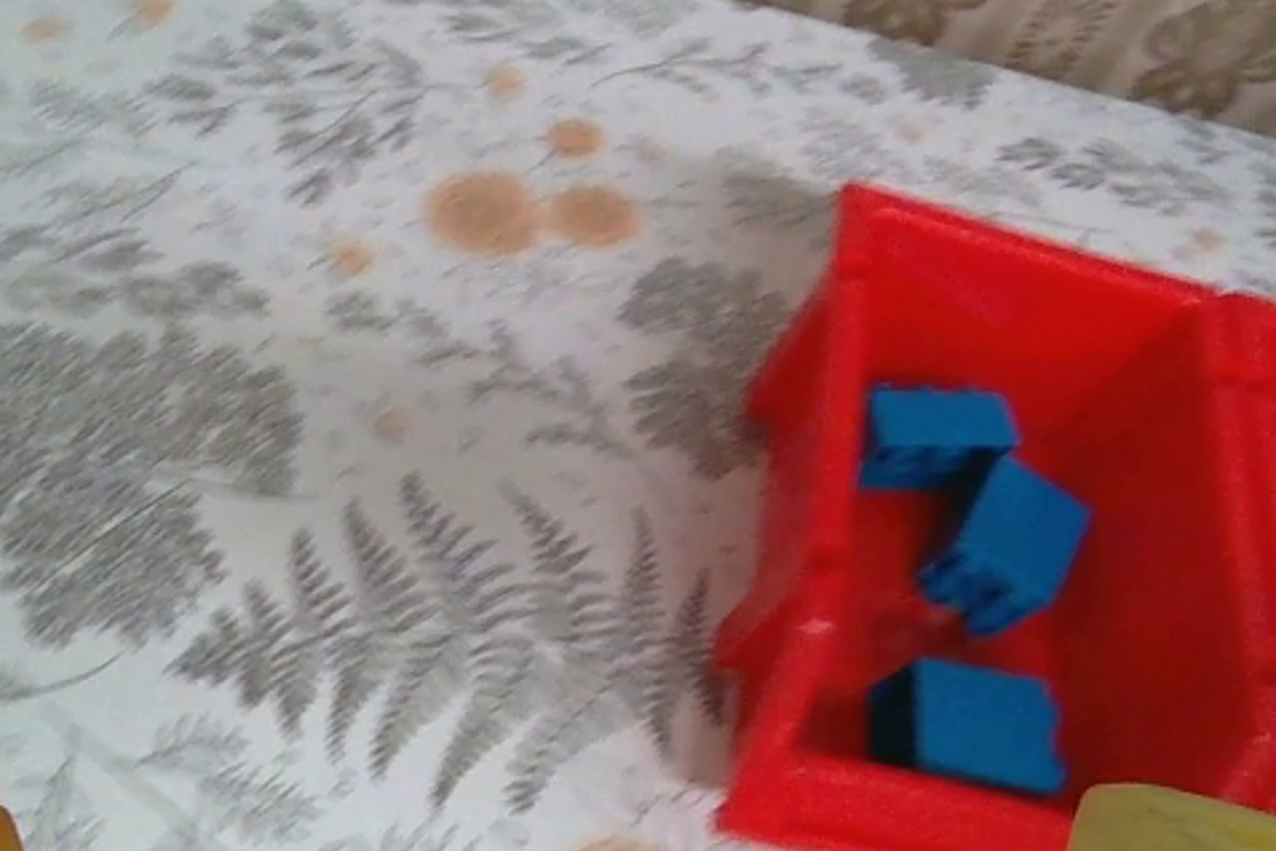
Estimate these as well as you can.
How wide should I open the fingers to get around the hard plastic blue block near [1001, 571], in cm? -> Looks like 3.3 centimetres.
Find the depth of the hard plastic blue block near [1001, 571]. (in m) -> The hard plastic blue block near [1001, 571] sits about 0.303 metres away.
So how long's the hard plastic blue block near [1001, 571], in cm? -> around 4.8 centimetres
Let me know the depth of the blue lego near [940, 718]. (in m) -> That's 0.278 metres.
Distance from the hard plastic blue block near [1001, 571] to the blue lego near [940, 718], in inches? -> Around 2.1 inches, point to point.
